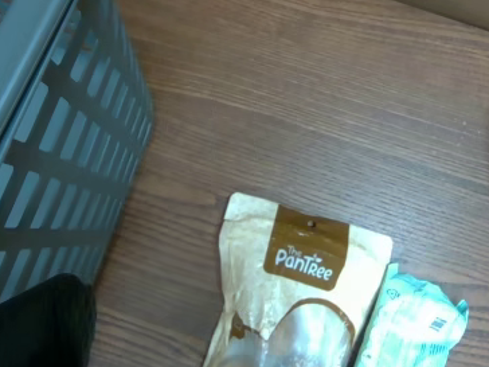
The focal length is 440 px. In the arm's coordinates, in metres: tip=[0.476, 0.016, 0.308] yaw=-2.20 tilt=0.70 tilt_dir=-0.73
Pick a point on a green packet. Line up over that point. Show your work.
Green packet: at (418, 324)
Going straight down, the gripper lands at: (267, 266)
Gap right in the picture ≈ 0.131 m
Gap up in the picture ≈ -0.048 m
Picture right, in the arm's axes = (cos(yaw), sin(yaw)) = (cos(-2.20), sin(-2.20)) = (-0.589, -0.808)
Picture up, in the arm's axes = (-sin(yaw), cos(yaw)) = (0.808, -0.589)
Move = gap right × picture right + gap up × picture up = 0.131 × (-0.589, -0.808) + (-0.048) × (0.808, -0.589) = (-0.116, -0.078) m
Goal = tip + move = (0.476, 0.016) + (-0.116, -0.078) = (0.360, -0.062) m
Distance to move = √((-0.116)² + (-0.078)²) = 0.140 m
Lined up already (within 0.02 m)? 0.140 ≥ 0.02, so no
